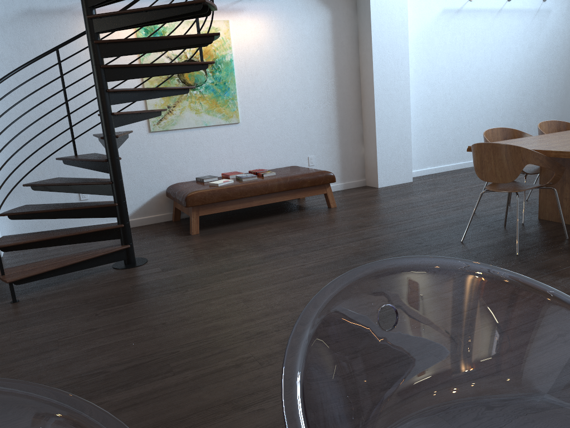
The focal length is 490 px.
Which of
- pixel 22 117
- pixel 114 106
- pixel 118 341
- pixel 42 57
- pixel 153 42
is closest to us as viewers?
pixel 118 341

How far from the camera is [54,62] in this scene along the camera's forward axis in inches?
202

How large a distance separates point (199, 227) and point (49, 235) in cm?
173

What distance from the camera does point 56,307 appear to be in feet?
11.3

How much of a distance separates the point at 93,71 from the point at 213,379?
9.05 ft

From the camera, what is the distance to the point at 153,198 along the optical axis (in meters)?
5.80

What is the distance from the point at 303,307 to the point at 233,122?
138 inches

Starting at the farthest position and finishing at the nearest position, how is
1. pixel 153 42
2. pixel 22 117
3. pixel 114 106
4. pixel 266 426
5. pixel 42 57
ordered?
pixel 114 106 → pixel 22 117 → pixel 42 57 → pixel 153 42 → pixel 266 426

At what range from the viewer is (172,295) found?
3.50 metres

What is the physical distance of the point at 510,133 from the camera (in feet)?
16.4

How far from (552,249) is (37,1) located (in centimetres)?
527

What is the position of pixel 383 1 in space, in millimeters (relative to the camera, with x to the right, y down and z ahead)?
(1277, -2745, 6380)

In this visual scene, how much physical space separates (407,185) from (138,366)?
16.5 feet

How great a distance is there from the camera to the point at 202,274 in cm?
389

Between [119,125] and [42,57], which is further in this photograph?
[42,57]

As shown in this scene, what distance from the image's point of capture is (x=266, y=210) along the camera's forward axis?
6023 mm

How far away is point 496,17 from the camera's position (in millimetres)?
7654

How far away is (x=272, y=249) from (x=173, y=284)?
100cm

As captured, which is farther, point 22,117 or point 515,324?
point 22,117

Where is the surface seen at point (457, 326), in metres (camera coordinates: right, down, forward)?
(0.27, 0.17, 0.76)

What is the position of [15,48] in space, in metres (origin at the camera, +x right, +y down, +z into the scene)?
(-2.71, -1.66, 4.96)

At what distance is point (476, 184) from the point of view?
6456 millimetres

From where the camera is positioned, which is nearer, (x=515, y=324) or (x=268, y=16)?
(x=515, y=324)
